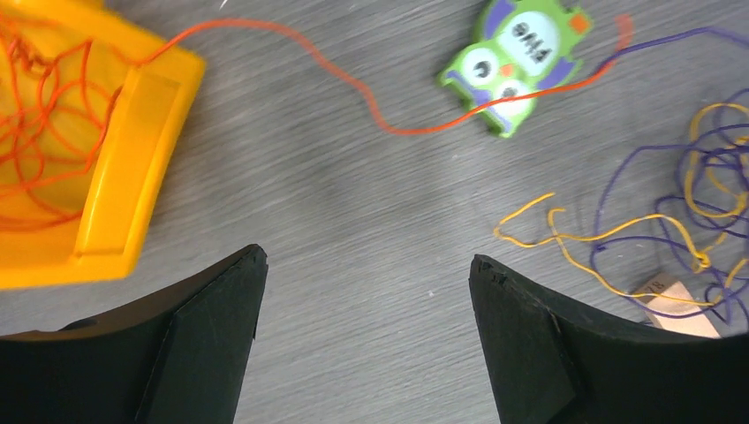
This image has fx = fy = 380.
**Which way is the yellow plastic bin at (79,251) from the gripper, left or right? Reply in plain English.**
Measured against the claw, the yellow plastic bin at (79,251) lies left.

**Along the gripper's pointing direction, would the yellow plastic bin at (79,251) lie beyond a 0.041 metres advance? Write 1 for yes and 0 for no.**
0

